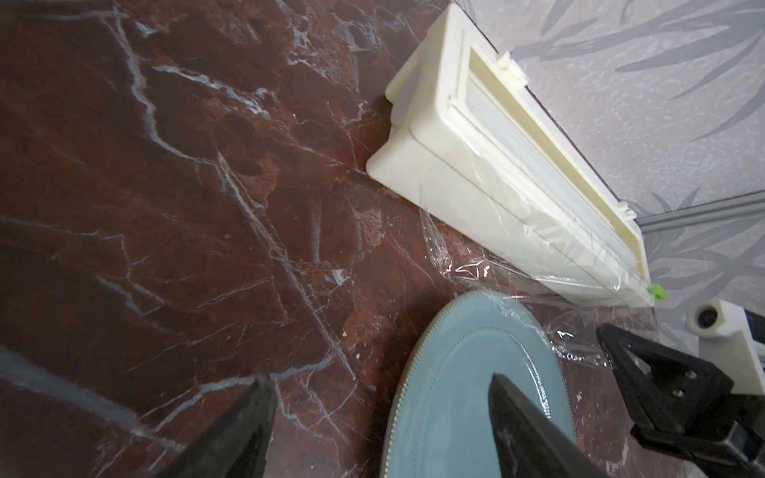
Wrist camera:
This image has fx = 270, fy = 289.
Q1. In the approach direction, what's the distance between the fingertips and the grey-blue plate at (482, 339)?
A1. 9.6 cm more.

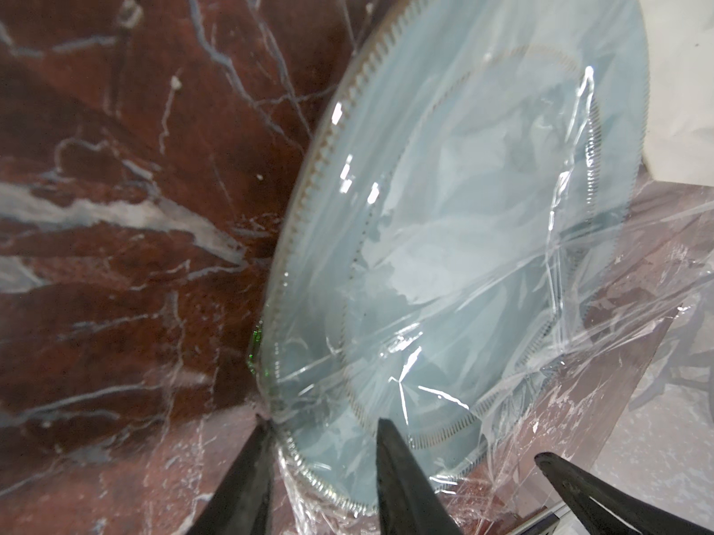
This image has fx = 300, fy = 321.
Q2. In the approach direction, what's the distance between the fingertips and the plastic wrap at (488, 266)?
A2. 5.2 cm more.

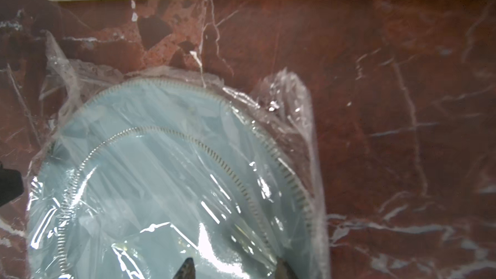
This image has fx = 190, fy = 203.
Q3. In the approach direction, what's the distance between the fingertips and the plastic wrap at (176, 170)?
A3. 4.2 cm more.

